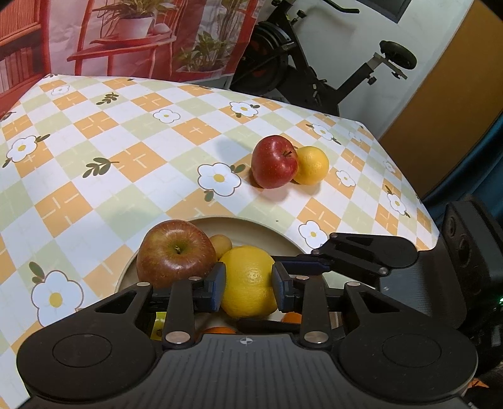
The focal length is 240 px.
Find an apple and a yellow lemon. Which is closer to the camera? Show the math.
Apple: pixel (275, 165), depth ≈ 26.4 cm
Yellow lemon: pixel (313, 161), depth ≈ 29.7 cm
Compare the depths: 26.4 < 29.7
Closer to the camera: apple
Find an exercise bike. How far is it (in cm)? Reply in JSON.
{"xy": [264, 70], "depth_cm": 118.1}
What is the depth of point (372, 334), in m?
0.056
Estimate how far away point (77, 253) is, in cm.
17.5
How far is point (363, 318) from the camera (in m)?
0.065
